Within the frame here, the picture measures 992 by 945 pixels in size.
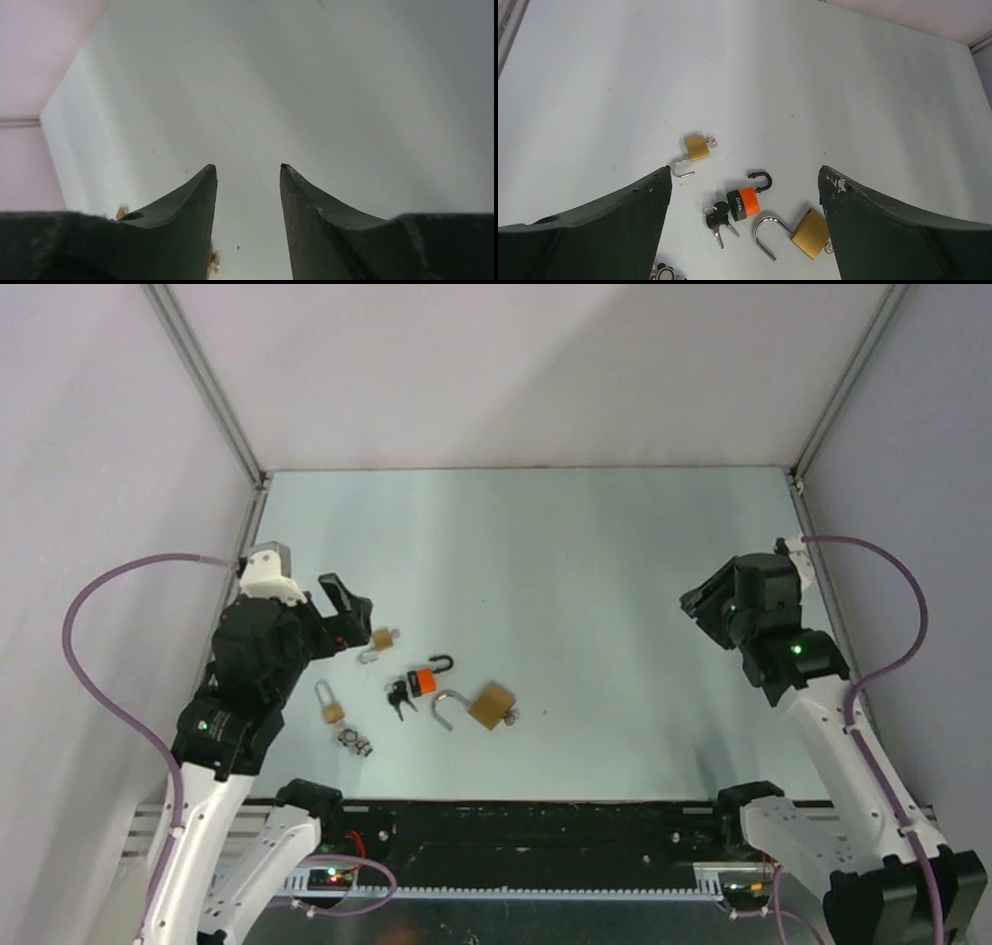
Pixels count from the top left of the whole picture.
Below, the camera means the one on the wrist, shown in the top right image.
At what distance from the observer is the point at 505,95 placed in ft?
1.15

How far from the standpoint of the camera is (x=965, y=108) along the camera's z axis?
2.195ft

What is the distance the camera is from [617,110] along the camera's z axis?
39.1 centimetres

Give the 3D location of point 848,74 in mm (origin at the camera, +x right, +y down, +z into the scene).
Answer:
(232, -151, 571)

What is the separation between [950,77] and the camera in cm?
69.3

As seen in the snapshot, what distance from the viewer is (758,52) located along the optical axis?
1.681 ft

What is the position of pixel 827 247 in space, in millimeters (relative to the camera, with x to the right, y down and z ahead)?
(136, 180, 418)

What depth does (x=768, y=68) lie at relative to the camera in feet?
1.67

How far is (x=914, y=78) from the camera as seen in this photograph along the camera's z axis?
2.107ft

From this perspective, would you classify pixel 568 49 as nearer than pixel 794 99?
Yes

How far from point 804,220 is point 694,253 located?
0.18 m

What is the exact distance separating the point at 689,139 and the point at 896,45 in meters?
0.61

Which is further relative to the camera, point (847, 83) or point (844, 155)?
point (847, 83)

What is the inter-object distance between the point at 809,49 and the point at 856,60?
12.8cm

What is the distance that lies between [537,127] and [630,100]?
12.7 cm

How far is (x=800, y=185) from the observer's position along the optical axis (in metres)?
0.45

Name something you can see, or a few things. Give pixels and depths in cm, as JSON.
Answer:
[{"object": "orange-and-black padlock", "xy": [744, 202], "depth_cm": 38.2}, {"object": "pale bench", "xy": [789, 87], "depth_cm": 50.7}, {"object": "large brass padlock", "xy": [811, 232], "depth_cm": 40.6}]

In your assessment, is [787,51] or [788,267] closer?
[788,267]
